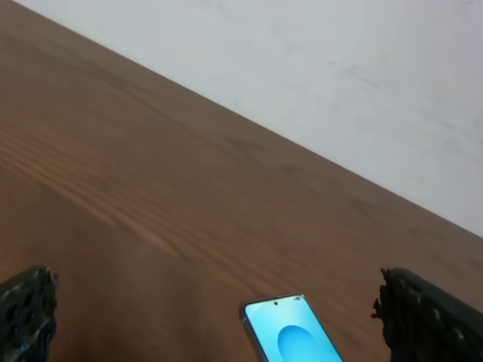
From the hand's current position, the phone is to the right.
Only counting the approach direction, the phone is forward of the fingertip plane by 13 cm.
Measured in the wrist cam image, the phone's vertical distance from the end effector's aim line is 18 cm down.
